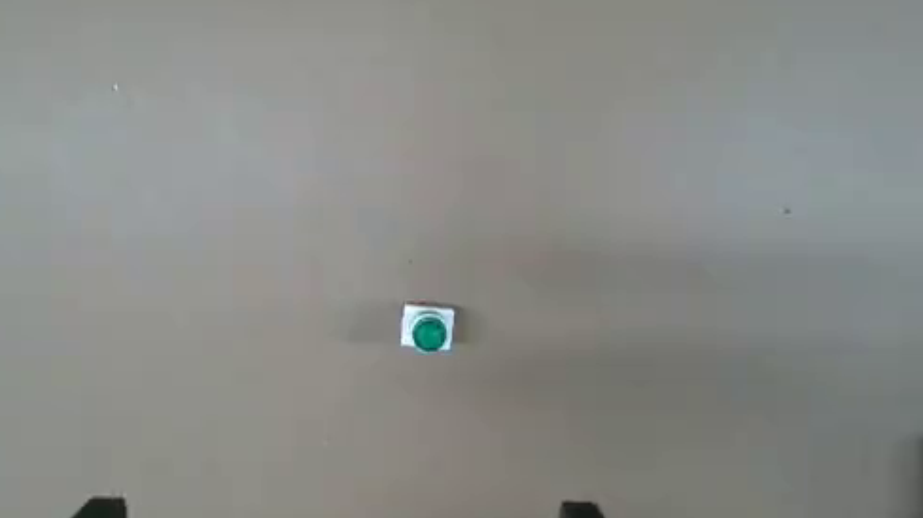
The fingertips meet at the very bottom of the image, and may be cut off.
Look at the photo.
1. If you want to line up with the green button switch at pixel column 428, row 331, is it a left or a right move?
Going by the photo, right.
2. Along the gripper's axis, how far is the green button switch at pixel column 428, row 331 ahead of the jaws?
The green button switch at pixel column 428, row 331: 37.0 centimetres.
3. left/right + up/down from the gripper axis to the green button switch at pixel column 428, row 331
Move the gripper 3.1 centimetres right and 3.7 centimetres down.
